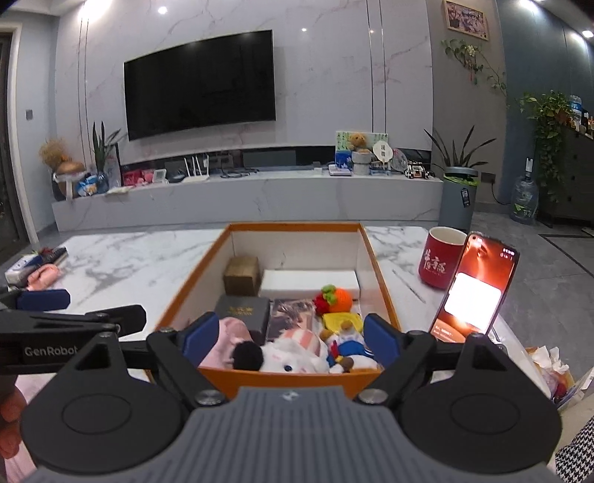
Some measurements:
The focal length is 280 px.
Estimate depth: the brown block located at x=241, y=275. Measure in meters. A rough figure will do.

0.40 meters

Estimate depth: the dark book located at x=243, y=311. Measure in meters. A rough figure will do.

0.37 meters

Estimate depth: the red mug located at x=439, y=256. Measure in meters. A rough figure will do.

0.42 meters

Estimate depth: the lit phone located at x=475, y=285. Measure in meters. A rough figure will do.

0.27 meters

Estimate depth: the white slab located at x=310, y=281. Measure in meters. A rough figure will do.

0.44 meters

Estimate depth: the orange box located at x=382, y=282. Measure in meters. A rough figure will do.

0.29 meters

